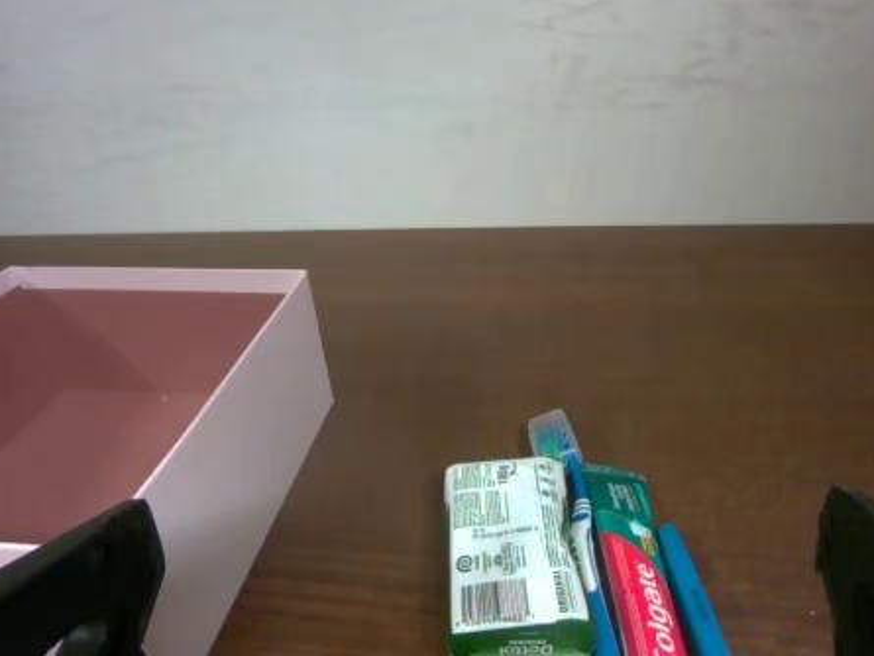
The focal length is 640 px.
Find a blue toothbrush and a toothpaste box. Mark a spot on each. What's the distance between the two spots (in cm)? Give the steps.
Blue toothbrush: at (552, 438), depth ≈ 34.5 cm
Toothpaste box: at (635, 580), depth ≈ 26.0 cm
Offset across the image ≈ 4.5 cm
Depth offset = 34.5 − 26.0 = 8.5 cm
Total distance = √(offset across the image² + depth offset²) = √(4.5² + 8.5²) = 9.6 cm
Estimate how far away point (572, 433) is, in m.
0.344
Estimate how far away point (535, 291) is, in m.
0.516
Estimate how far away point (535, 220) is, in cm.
63.0
